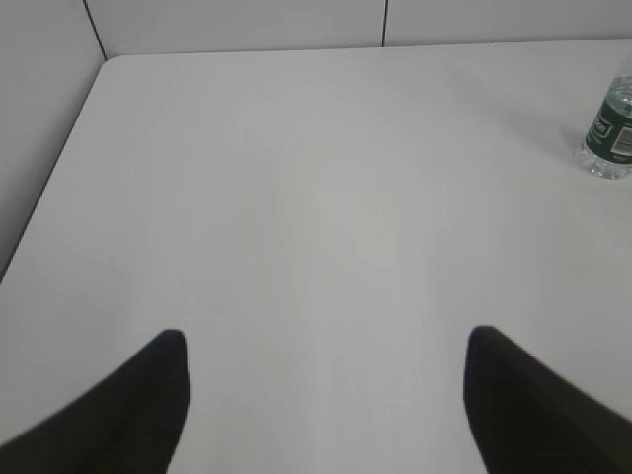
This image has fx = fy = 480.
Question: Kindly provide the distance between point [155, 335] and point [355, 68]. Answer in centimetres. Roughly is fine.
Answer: roughly 45 centimetres

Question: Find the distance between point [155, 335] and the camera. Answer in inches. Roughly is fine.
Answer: roughly 16 inches

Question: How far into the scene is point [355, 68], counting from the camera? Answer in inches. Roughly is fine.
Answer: roughly 26 inches

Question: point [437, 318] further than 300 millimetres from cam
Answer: yes

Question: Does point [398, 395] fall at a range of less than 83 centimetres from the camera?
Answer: yes

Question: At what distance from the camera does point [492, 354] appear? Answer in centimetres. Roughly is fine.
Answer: roughly 10 centimetres

